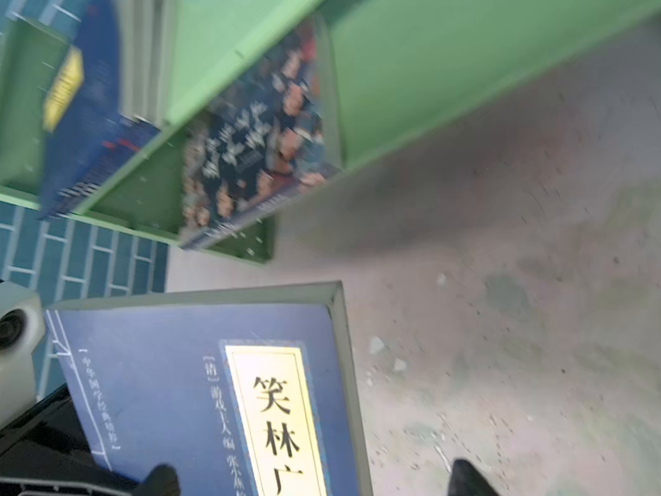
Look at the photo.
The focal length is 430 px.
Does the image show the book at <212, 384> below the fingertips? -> no
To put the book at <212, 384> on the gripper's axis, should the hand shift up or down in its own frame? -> down
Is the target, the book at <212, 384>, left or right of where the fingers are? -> left
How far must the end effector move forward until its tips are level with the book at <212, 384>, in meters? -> 0.06
